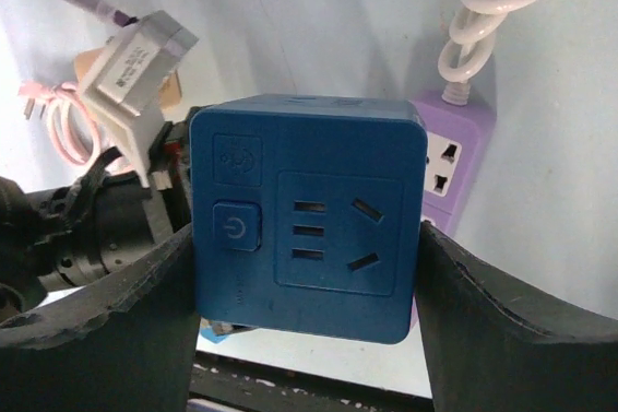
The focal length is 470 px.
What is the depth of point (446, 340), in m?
0.107
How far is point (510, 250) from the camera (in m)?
0.290
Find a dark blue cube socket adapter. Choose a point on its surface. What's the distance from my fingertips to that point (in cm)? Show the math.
Where the fingertips would meet: at (308, 232), depth ≈ 14.9 cm
Dark blue cube socket adapter: at (308, 163), depth ≈ 11.0 cm
Ahead = object depth - fingertip depth = 11.0 - 14.9 = -3.9 cm
Right of the fingertips ≈ 0.0 cm
Down from the fingertips ≈ -2.1 cm
Straight-line distance = √(ahead² + right² + down²) = √((-3.9)² + 0.0² + (-2.1)²) = 4.4 cm
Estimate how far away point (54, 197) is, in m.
0.247
